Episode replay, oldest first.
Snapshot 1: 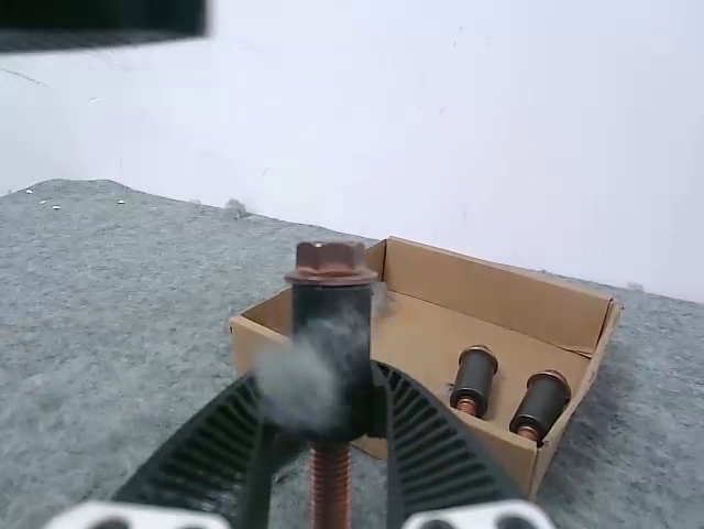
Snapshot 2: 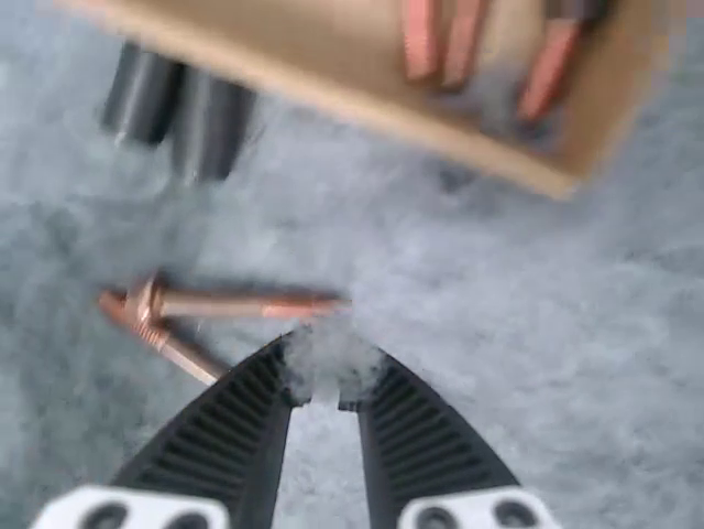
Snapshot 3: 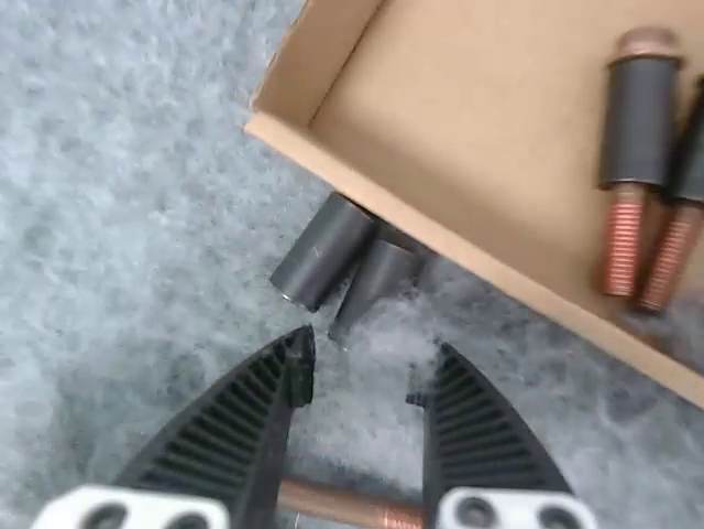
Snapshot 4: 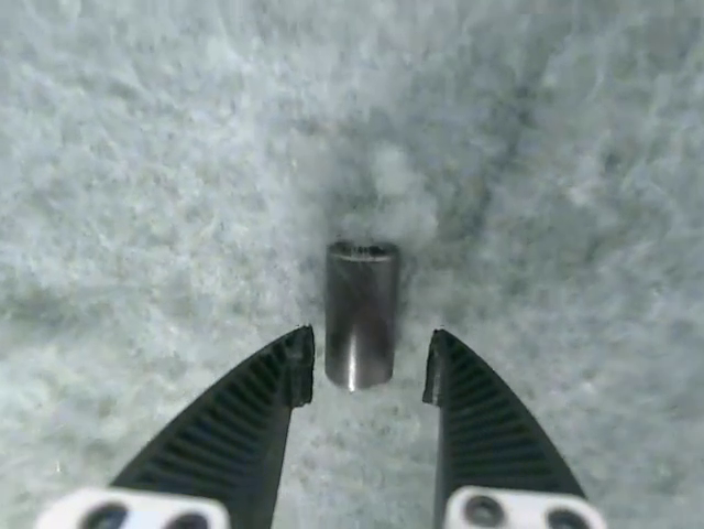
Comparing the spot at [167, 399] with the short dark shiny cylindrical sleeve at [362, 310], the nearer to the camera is the short dark shiny cylindrical sleeve at [362, 310].
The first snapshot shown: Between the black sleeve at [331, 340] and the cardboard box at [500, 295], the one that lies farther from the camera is the cardboard box.
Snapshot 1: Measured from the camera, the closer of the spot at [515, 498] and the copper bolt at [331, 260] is the spot at [515, 498].
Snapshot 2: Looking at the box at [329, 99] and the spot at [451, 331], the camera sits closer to the box at [329, 99].
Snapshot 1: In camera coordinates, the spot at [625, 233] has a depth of 38.8 cm.
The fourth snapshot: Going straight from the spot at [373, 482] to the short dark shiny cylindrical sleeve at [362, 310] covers 6.2 cm.
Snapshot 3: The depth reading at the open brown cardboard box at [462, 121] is 18.3 cm.
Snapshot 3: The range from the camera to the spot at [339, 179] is 12.9 cm.
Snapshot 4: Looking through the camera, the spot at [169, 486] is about 7.9 cm away.
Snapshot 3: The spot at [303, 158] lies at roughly 13.0 cm from the camera.
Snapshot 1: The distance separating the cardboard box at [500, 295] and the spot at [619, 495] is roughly 14.1 cm.
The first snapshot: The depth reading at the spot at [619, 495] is 20.7 cm.
